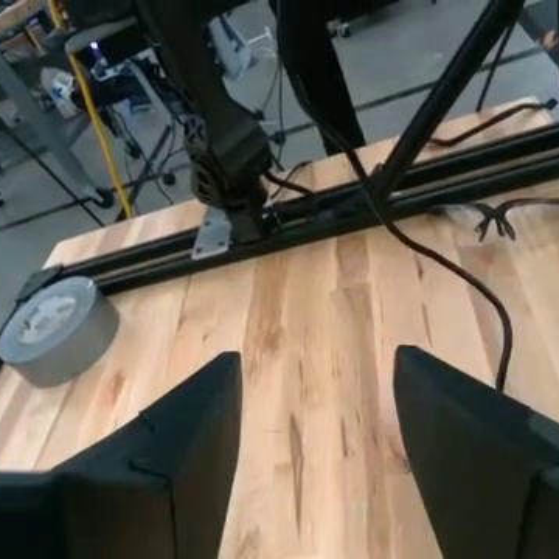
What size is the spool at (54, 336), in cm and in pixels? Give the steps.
Real size ≈ 12.3 cm
Edge pixels: (17, 370), (101, 295)
Size in pixels = sqrt((101 - 17)^2 + (370 - 295)^2) = 113 px
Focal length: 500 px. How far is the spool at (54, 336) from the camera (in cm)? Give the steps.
Depth = focal length * real size / size in pixels = 500 * 12.3 / 113 = 54.4 cm
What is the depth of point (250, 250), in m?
0.610
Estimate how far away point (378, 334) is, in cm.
46.0
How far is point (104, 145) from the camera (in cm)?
104.8
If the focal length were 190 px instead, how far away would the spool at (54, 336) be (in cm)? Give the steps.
Depth = focal length * real size / size in pixels = 190 * 12.3 / 113 = 20.7 cm
